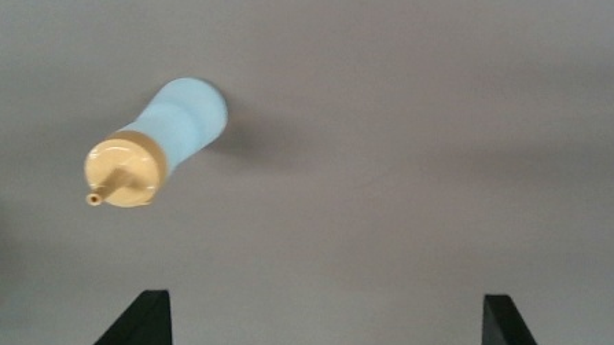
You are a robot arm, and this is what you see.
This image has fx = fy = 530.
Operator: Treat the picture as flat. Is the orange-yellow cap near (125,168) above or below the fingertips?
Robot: Above.
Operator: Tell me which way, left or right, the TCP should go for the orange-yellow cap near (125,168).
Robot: Left.
